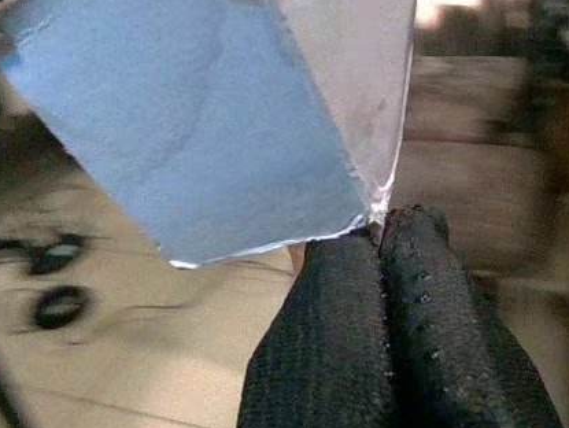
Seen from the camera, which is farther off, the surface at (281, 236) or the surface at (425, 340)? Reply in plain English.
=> Out of the surface at (281, 236) and the surface at (425, 340), the one further from the camera is the surface at (281, 236).
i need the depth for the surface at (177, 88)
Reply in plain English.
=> The distance between the lens and the surface at (177, 88) is 2.9 in.
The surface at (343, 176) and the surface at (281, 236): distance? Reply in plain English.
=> The distance of the surface at (343, 176) from the surface at (281, 236) is about 0.5 in.
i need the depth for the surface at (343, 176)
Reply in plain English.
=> The camera sees the surface at (343, 176) at a depth of 3.2 in.
